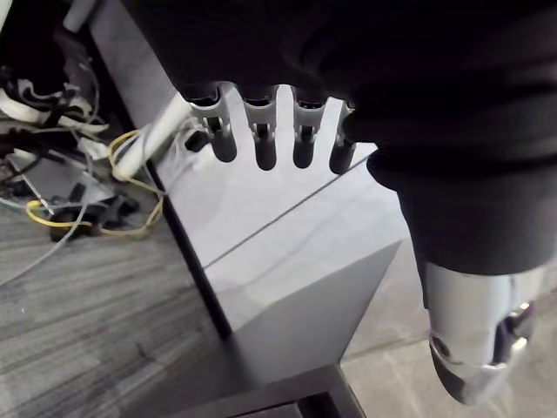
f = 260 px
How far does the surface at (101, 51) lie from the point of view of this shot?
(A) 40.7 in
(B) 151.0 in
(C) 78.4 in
A
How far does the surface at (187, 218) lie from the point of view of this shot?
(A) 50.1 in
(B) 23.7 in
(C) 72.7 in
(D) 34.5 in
D
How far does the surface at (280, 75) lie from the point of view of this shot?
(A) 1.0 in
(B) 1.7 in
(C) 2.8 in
C
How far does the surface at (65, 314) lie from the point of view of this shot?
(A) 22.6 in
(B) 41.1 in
A
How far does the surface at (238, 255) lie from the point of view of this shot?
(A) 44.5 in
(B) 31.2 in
B
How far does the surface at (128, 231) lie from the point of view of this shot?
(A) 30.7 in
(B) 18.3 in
A
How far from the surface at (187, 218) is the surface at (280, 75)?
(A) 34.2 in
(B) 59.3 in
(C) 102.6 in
A
